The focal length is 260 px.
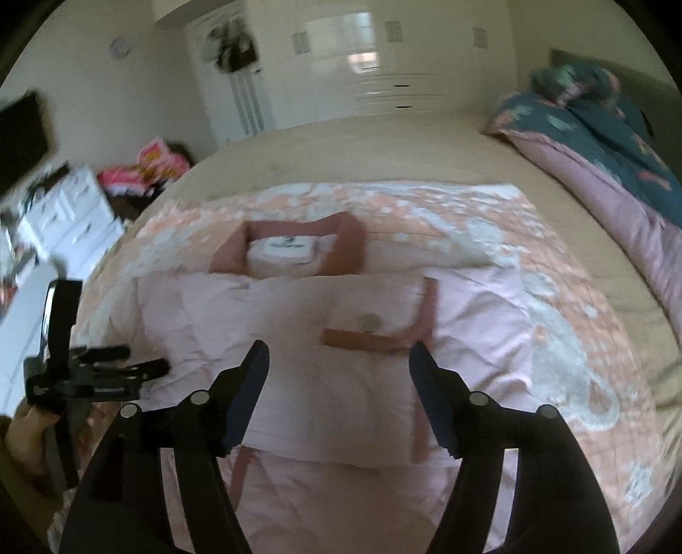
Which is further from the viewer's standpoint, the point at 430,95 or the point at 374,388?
the point at 430,95

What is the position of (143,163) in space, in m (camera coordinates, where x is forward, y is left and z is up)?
(1.523, 1.593, 0.926)

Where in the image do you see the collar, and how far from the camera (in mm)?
(350,247), 329 mm

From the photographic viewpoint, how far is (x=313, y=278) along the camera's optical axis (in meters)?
0.269

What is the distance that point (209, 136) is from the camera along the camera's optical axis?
2.629 m

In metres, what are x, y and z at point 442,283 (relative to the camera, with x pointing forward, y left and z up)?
(0.240, -0.097, -0.006)

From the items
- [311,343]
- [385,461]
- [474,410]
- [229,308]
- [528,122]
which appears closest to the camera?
[474,410]

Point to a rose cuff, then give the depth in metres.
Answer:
(367, 339), 0.202 metres

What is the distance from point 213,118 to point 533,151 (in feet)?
11.012

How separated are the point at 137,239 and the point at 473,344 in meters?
0.792

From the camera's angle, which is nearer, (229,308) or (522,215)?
(229,308)

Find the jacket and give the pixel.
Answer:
[299,341]

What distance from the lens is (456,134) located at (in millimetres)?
868

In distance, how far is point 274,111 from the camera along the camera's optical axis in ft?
6.755

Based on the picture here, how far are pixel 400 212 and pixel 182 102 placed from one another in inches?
118.33

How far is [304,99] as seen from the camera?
6.508 ft

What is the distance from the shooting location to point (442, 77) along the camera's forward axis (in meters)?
1.709

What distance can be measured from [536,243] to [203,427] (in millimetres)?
466

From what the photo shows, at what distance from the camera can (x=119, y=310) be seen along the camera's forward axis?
0.914ft

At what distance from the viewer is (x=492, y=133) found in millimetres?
825
